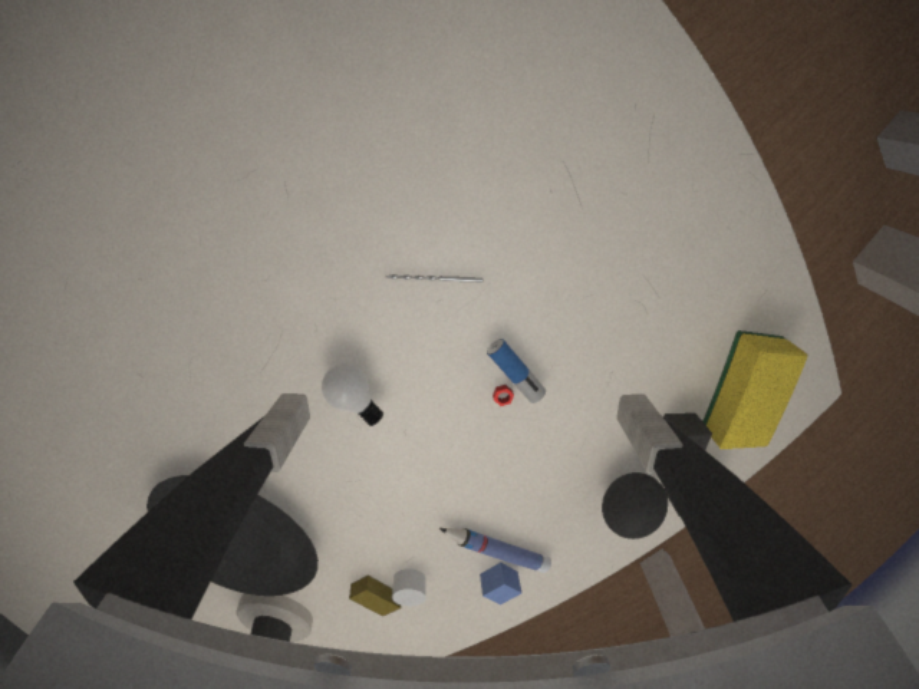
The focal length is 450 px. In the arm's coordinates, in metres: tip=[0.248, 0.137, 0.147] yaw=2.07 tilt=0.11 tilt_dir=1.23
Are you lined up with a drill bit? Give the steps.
Drill bit: at (440, 277)
Spot straight below the gripper: (445, 269)
Error right in the image ≈ -0.003 m
Error up in the image ≈ -0.004 m
Image right, in the arm's axes = (cos(yaw), sin(yaw)) = (cos(2.07), sin(2.07)) = (-0.479, 0.878)
Image up, in the arm's axes = (-sin(yaw), cos(yaw)) = (-0.878, -0.479)
Move = error right * image right + error up * image up = -0.003 * (-0.479, 0.878) + (-0.004) * (-0.878, -0.479) = (0.005, -0.001) m
Target = tip + move = (0.248, 0.137) + (0.005, -0.001) = (0.253, 0.136) m
Length of the move = sqrt(0.005^2 + (-0.001)^2) = 0.005 m
Lined up (within 0.02 m)? 0.005 < 0.02, so yes
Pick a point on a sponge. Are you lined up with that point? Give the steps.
Sponge: at (753, 389)
Spot straight below the gripper: (445, 269)
Error right in the image ≈ 0.227 m
Error up in the image ≈ -0.079 m
Image right, in the arm's axes = (cos(yaw), sin(yaw)) = (cos(2.07), sin(2.07)) = (-0.479, 0.878)
Image up, in the arm's axes = (-sin(yaw), cos(yaw)) = (-0.878, -0.479)
Move = error right * image right + error up * image up = 0.227 * (-0.479, 0.878) + (-0.079) * (-0.878, -0.479) = (-0.039, 0.237) m
Target = tip + move = (0.248, 0.137) + (-0.039, 0.237) = (0.209, 0.374) m
Length of the move = sqrt((-0.039)^2 + 0.237^2) = 0.240 m
Lined up (within 0.02 m)? 0.240 >= 0.02, so no
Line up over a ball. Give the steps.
Ball: at (635, 505)
Spot straight below the gripper: (445, 269)
Error right in the image ≈ 0.141 m
Error up in the image ≈ -0.171 m
Image right, in the arm's axes = (cos(yaw), sin(yaw)) = (cos(2.07), sin(2.07)) = (-0.479, 0.878)
Image up, in the arm's axes = (-sin(yaw), cos(yaw)) = (-0.878, -0.479)
Move = error right * image right + error up * image up = 0.141 * (-0.479, 0.878) + (-0.171) * (-0.878, -0.479) = (0.083, 0.206) m
Target = tip + move = (0.248, 0.137) + (0.083, 0.206) = (0.331, 0.343) m
Length of the move = sqrt(0.083^2 + 0.206^2) = 0.222 m
Lined up before the move (within 0.02 m)? 0.222 >= 0.02, so no
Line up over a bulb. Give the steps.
Bulb: at (351, 392)
Spot straight below the gripper: (445, 269)
Error right in the image ≈ -0.060 m
Error up in the image ≈ -0.069 m
Image right, in the arm's axes = (cos(yaw), sin(yaw)) = (cos(2.07), sin(2.07)) = (-0.479, 0.878)
Image up, in the arm's axes = (-sin(yaw), cos(yaw)) = (-0.878, -0.479)
Move = error right * image right + error up * image up = -0.060 * (-0.479, 0.878) + (-0.069) * (-0.878, -0.479) = (0.089, -0.020) m
Target = tip + move = (0.248, 0.137) + (0.089, -0.020) = (0.337, 0.117) m
Length of the move = sqrt(0.089^2 + (-0.020)^2) = 0.091 m
Lined up before the move (within 0.02 m)? 0.091 >= 0.02, so no
